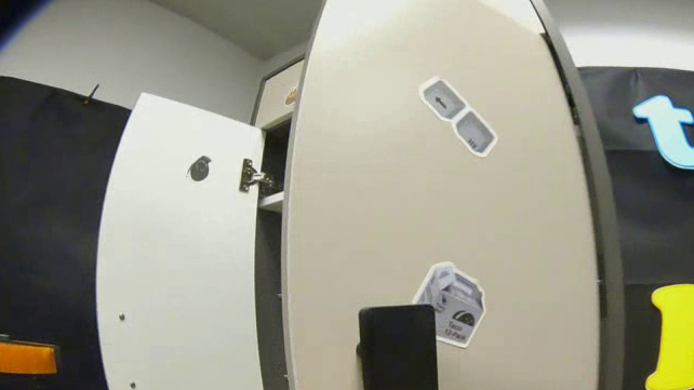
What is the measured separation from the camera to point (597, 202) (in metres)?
0.229

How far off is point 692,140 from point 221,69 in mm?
2261

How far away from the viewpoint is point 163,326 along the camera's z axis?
0.386 metres

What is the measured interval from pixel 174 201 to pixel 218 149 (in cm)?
12.7

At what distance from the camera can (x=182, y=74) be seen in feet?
5.515

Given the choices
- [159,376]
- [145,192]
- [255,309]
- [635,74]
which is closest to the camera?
[159,376]

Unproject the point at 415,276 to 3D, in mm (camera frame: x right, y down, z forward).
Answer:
(32, 42, 152)

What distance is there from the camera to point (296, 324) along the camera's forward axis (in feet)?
0.414

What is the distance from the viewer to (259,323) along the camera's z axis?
514mm

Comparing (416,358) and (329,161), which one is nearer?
(416,358)

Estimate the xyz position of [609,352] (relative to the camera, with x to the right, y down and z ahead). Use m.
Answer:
(0.202, 0.131, 0.180)

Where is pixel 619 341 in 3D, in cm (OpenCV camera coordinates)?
(21.2, 12.1, 18.0)

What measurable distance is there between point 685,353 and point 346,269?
920 millimetres

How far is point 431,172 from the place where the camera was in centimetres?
17.7

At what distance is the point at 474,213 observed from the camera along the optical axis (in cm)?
17.9

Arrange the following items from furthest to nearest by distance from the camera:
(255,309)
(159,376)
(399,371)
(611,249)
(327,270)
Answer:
(255,309), (159,376), (611,249), (327,270), (399,371)

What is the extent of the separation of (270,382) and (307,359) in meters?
0.470

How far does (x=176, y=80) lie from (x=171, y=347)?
1761 millimetres

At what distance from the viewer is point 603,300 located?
200 millimetres

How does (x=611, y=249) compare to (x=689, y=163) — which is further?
(x=689, y=163)

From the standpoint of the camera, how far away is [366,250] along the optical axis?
0.487 feet

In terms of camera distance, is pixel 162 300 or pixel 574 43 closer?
pixel 162 300

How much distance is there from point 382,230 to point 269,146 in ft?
1.699
